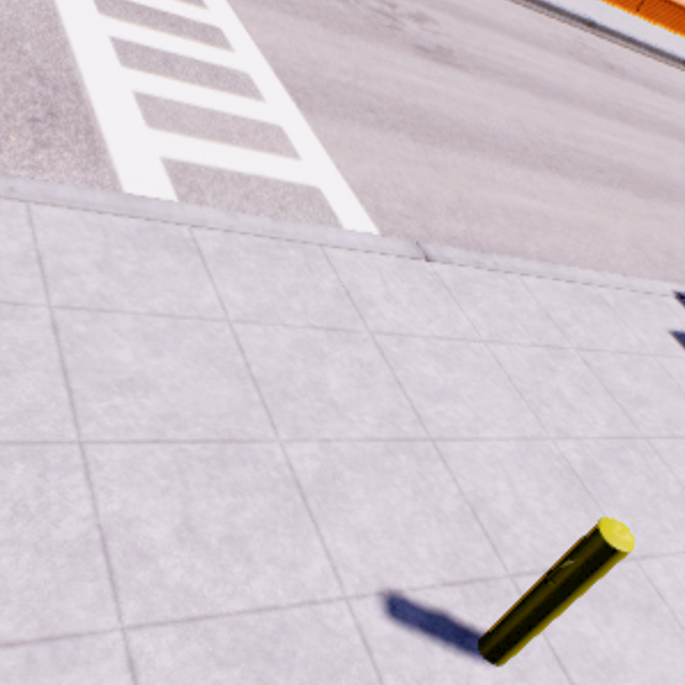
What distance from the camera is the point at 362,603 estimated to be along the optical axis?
13.5 feet

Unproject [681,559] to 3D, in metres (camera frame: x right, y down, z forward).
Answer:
(2.70, 1.75, 5.68)

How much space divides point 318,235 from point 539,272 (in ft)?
9.58

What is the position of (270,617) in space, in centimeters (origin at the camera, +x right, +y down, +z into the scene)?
(-40, 151, 380)

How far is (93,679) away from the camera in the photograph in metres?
3.17

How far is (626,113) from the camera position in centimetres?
1906

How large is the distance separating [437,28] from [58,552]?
16277 mm

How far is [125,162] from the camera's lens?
299 inches

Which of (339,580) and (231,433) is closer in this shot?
(339,580)

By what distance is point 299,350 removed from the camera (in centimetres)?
584

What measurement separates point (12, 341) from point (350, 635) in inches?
110

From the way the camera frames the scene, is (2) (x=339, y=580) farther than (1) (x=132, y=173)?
No

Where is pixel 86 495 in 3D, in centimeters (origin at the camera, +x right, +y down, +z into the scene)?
(-143, 87, 398)

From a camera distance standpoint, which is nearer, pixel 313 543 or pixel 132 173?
pixel 313 543

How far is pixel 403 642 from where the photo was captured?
400 cm

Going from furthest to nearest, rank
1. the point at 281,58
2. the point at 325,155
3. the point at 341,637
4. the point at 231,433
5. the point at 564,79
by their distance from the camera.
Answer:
the point at 564,79, the point at 281,58, the point at 325,155, the point at 231,433, the point at 341,637

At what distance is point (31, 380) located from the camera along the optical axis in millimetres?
4492

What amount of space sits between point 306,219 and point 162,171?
5.06 feet

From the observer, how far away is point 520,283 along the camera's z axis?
847cm

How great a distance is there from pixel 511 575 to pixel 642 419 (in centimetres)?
310

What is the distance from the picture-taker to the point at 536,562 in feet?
16.4

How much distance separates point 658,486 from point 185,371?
420 centimetres

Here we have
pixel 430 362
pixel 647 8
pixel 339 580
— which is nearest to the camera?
pixel 339 580
